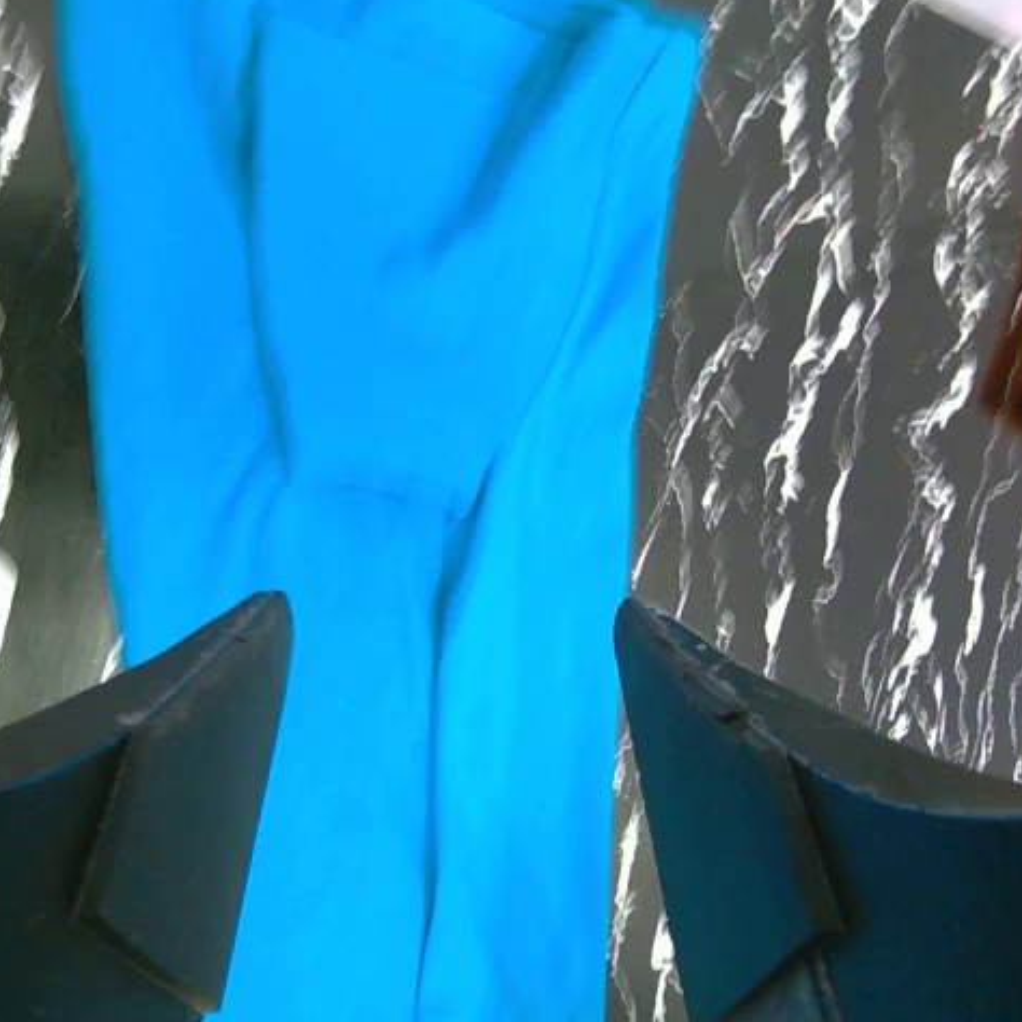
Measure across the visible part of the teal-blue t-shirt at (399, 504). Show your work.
Actual size ~ 22.6 cm
Opposite edges: (102, 504), (632, 504)
Apparent size = 632 - 102 = 530 px
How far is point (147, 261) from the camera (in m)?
0.29
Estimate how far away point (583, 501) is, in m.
0.38
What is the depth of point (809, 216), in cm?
43.2
